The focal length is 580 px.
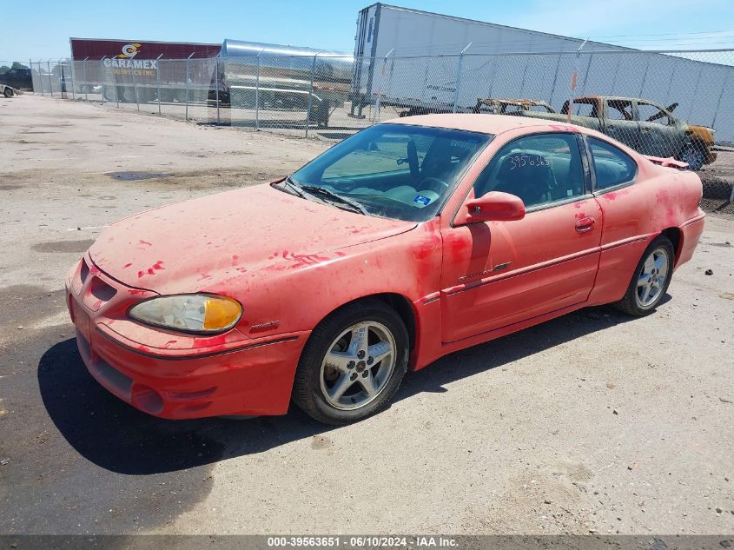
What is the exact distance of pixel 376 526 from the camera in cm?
238

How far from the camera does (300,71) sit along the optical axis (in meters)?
23.2

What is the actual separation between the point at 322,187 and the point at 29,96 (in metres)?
48.3

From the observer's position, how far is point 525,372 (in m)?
3.76

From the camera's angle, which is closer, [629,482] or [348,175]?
[629,482]

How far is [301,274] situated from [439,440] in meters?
1.13

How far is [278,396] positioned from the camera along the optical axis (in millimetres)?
2762

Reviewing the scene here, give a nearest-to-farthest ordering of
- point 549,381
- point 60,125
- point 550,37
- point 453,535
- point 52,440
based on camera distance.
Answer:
point 453,535, point 52,440, point 549,381, point 60,125, point 550,37

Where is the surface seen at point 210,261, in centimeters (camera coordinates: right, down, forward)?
(-75, -6, 277)

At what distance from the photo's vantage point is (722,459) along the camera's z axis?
9.70ft

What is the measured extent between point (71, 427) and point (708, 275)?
5.95 meters

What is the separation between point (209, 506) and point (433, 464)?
105cm

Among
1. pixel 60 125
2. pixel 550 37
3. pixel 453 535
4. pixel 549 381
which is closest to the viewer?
pixel 453 535

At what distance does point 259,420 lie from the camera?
3.08 metres

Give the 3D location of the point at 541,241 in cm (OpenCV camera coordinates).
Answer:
(110, -21, 364)

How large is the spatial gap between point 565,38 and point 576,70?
14.9m

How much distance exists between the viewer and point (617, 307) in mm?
4766

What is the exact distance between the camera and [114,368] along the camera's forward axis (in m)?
2.77

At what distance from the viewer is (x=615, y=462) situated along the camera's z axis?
2.88 metres

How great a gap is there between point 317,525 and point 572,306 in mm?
2511

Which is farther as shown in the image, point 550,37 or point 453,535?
point 550,37

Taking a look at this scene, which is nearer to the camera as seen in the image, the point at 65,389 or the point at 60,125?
the point at 65,389

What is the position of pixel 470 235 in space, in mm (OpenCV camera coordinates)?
(590, -223, 3293)
